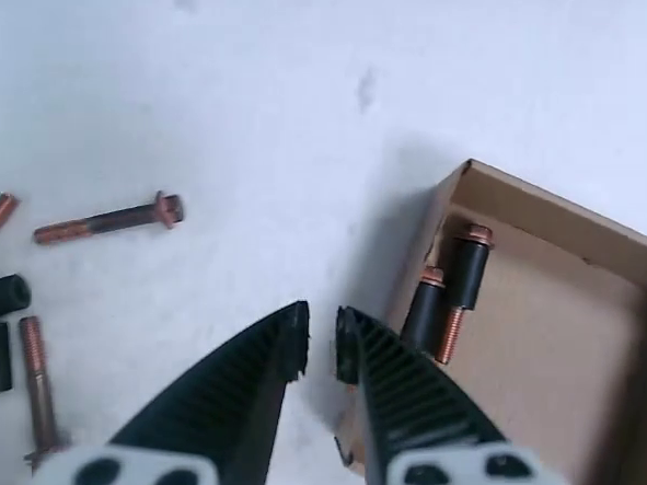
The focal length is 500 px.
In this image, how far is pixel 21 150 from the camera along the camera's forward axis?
237mm

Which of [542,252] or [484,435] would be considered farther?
[542,252]

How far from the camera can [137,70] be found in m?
0.240

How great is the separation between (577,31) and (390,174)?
0.128 m

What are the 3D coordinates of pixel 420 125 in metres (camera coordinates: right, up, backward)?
(0.050, 0.060, -0.251)

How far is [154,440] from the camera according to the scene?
0.083m

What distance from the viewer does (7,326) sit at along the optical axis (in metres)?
0.235

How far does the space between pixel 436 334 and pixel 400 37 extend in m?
0.150

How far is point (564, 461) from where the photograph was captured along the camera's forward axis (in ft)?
0.804

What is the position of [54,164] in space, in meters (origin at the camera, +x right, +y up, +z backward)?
(-0.129, 0.037, -0.237)

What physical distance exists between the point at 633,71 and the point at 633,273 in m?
0.109

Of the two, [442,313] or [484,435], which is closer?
[484,435]

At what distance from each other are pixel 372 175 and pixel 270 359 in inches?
6.11

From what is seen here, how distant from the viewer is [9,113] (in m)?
0.236

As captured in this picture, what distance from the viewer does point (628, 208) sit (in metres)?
0.259

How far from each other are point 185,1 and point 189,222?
0.109 meters

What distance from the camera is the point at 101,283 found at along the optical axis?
239 millimetres

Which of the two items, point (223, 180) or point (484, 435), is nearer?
point (484, 435)

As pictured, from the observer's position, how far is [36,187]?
0.237m

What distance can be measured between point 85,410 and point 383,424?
0.196 meters

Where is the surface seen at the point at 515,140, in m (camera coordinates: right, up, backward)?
(0.099, 0.053, -0.256)
